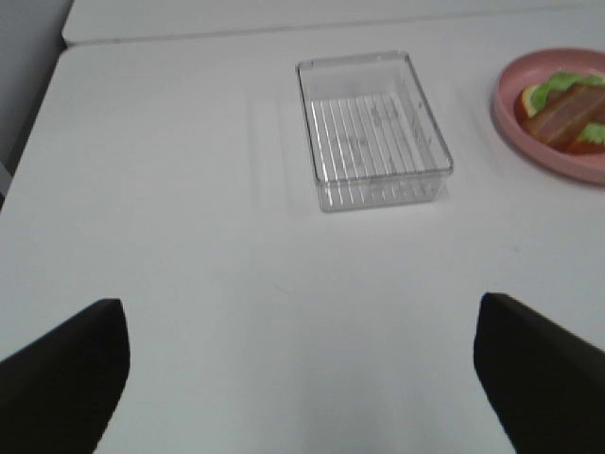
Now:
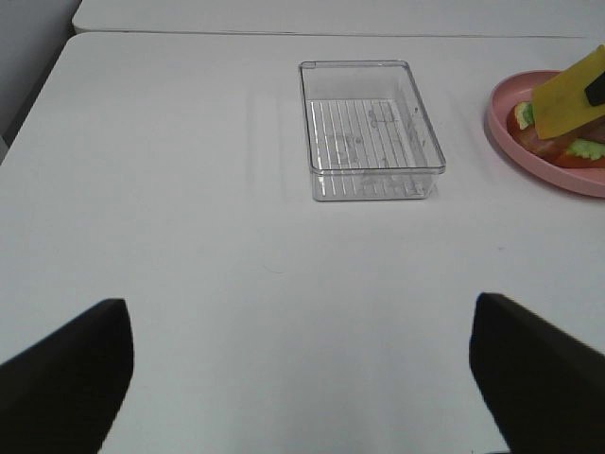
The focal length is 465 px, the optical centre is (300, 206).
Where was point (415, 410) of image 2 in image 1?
[438, 428]
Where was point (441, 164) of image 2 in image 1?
[450, 164]
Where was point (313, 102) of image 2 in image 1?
[313, 103]
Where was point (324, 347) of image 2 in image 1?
[342, 367]
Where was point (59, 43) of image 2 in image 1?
[51, 57]
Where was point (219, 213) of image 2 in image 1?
[227, 231]
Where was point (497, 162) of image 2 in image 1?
[507, 153]
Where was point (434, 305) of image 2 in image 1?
[450, 314]
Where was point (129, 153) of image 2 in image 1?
[132, 175]
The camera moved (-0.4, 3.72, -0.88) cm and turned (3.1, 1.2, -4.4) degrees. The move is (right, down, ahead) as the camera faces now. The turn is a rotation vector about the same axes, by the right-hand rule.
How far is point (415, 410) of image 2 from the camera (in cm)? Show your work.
In image 1: (438, 428)
Lens distortion: small
With the camera's turn undone = (438, 428) rotated by (-3.1, -1.2, 4.4) degrees = (412, 468)
Parallax in y = 468 − 410 = 58 px
Pixels from centre = 468 − 206 = 262 px
Depth = (focal length × move down − pixels from centre × move ahead) / parallax = (465 × 3.72 − 262 × (-0.88)) / 58 = (1729.8 − (-230.56)) / 58 = 1960.36 / 58 = 33.8 cm
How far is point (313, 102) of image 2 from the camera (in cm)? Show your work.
In image 1: (313, 103)
Lens distortion: small
With the camera's turn undone = (313, 103) rotated by (-3.1, -1.2, 4.4) degrees = (310, 130)
Parallax in y = 130 − 102 = 28 px
Pixels from centre = 130 − 206 = -76 px
Depth = (focal length × move down − pixels from centre × move ahead) / parallax = (465 × 3.72 − (-76) × (-0.88)) / 28 = (1729.8 − 66.88) / 28 = 1662.92 / 28 = 59.4 cm
